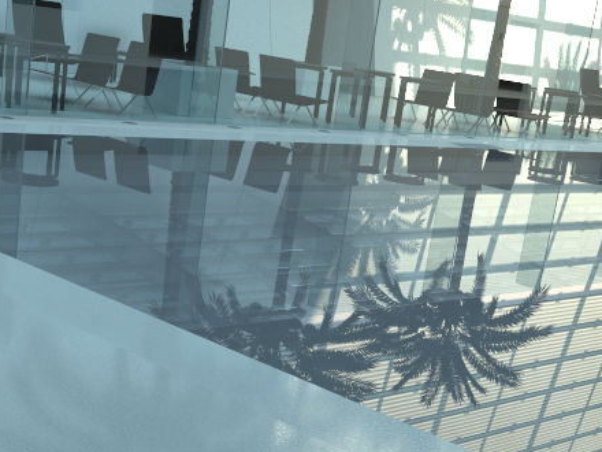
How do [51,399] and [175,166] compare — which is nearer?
[51,399]

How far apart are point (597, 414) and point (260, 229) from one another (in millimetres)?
3872

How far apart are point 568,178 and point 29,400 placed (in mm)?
12032

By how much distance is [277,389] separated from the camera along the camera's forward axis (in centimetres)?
494

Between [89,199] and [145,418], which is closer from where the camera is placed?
[145,418]

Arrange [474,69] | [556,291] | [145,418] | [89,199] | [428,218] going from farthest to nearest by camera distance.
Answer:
[474,69] → [428,218] → [89,199] → [556,291] → [145,418]

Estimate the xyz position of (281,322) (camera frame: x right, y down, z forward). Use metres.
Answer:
(-0.10, 0.50, 6.12)

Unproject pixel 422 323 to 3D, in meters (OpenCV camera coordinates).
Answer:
(0.66, 0.54, 6.53)

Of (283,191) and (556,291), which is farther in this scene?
(283,191)

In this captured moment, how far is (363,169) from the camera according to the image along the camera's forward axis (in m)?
13.3

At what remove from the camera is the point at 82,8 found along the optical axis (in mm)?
13702

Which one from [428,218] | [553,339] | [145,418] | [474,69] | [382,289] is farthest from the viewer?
[474,69]

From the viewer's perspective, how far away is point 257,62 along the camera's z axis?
1581cm

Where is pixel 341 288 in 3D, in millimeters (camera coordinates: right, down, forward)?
(240, 376, 7134)

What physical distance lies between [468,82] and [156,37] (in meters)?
6.33

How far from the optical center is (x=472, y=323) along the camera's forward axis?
6698 millimetres

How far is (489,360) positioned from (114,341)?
191 cm

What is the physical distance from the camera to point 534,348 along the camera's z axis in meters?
6.33

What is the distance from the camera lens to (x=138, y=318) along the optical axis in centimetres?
578

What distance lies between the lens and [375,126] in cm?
1779

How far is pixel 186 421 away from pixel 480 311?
10.2ft

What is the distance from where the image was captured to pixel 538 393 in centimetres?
549

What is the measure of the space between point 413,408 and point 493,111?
15.3 meters
